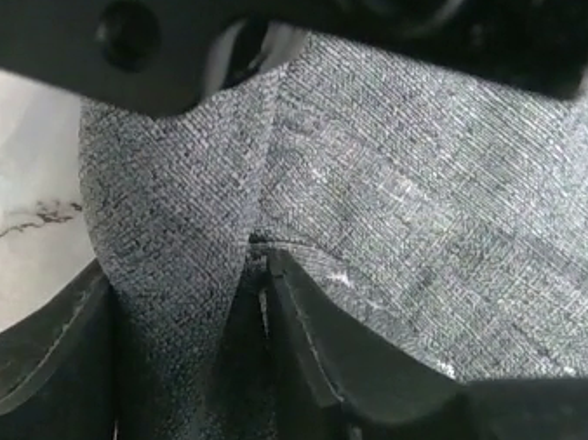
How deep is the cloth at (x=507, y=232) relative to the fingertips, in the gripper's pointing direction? 17 mm from the fingertips.
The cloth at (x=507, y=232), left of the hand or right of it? The answer is right.
